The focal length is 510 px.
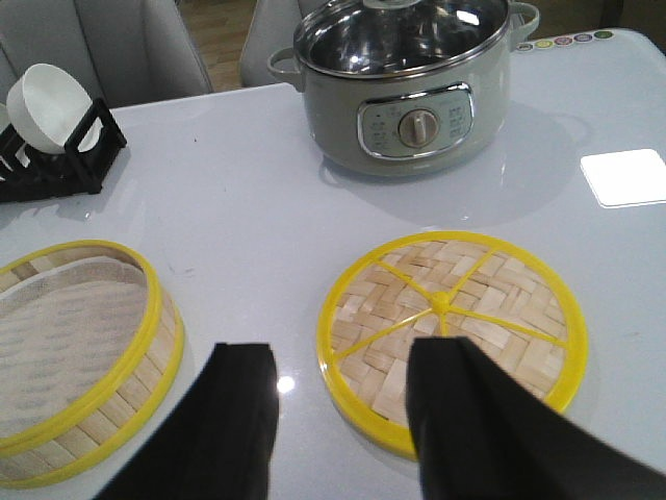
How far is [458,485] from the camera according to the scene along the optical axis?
0.07 meters

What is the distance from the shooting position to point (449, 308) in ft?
1.37

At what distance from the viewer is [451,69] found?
19.69 inches

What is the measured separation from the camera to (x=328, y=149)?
606 millimetres

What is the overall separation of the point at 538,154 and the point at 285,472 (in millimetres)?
439

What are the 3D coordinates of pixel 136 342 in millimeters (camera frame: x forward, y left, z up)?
(417, 156, -84)

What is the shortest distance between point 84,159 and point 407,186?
423 mm

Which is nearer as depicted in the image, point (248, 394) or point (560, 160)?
point (248, 394)

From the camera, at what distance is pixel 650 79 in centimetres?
66.1

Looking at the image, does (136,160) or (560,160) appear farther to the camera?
(136,160)

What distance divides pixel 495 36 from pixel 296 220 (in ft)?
0.93

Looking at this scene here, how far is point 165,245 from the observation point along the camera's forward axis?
0.60 meters

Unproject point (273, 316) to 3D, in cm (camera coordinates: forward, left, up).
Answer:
(49.8, 5.5, -7.6)

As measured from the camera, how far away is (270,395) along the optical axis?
98mm

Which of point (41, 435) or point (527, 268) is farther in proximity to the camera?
point (527, 268)

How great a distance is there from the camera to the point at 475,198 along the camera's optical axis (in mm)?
565

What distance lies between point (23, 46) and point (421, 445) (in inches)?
43.36

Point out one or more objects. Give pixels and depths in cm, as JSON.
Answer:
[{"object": "lid", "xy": [441, 301], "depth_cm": 42.3}]
